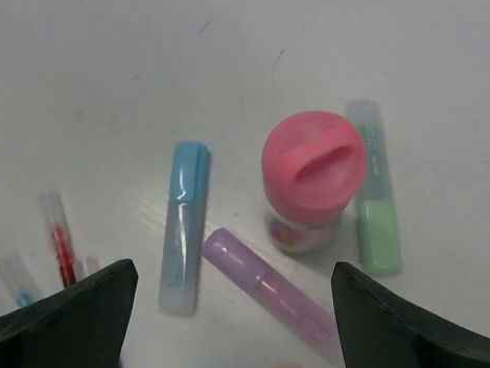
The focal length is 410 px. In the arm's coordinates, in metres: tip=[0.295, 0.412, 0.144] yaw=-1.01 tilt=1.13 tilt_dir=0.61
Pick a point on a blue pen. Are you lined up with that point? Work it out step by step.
Blue pen: at (181, 261)
Going straight down, the gripper lands at: (261, 296)
Offset right in the image ~ -0.055 m
Offset up in the image ~ 0.024 m
Image right, in the arm's axes = (cos(yaw), sin(yaw)) = (cos(-1.01), sin(-1.01)) = (0.532, -0.847)
Image up, in the arm's axes = (-sin(yaw), cos(yaw)) = (0.847, 0.532)
Move = offset right * image right + offset up * image up = -0.055 * (0.532, -0.847) + 0.024 * (0.847, 0.532) = (-0.009, 0.059) m
New position = tip + move = (0.295, 0.412) + (-0.009, 0.059) = (0.286, 0.471) m
Length of the move = sqrt((-0.009)**2 + 0.059**2) = 0.060 m
Lined up (within 0.02 m)? 0.060 >= 0.02, so no
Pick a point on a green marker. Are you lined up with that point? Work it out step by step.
Green marker: at (378, 228)
Going straight down, the gripper lands at: (261, 296)
Offset right in the image ~ 0.078 m
Offset up in the image ~ 0.044 m
Image right, in the arm's axes = (cos(yaw), sin(yaw)) = (cos(-1.01), sin(-1.01)) = (0.532, -0.847)
Image up, in the arm's axes = (-sin(yaw), cos(yaw)) = (0.847, 0.532)
Move = offset right * image right + offset up * image up = 0.078 * (0.532, -0.847) + 0.044 * (0.847, 0.532) = (0.079, -0.043) m
New position = tip + move = (0.295, 0.412) + (0.079, -0.043) = (0.374, 0.369) m
Length of the move = sqrt(0.079**2 + (-0.043)**2) = 0.090 m
Lined up (within 0.02 m)? 0.090 >= 0.02, so no
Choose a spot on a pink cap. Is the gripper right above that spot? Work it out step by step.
Pink cap: at (313, 157)
Going straight down, the gripper lands at: (261, 296)
Offset right in the image ~ 0.031 m
Offset up in the image ~ 0.043 m
Image right, in the arm's axes = (cos(yaw), sin(yaw)) = (cos(-1.01), sin(-1.01)) = (0.532, -0.847)
Image up, in the arm's axes = (-sin(yaw), cos(yaw)) = (0.847, 0.532)
Move = offset right * image right + offset up * image up = 0.031 * (0.532, -0.847) + 0.043 * (0.847, 0.532) = (0.053, -0.003) m
New position = tip + move = (0.295, 0.412) + (0.053, -0.003) = (0.348, 0.409) m
Length of the move = sqrt(0.053**2 + (-0.003)**2) = 0.053 m
Lined up (within 0.02 m)? 0.053 >= 0.02, so no
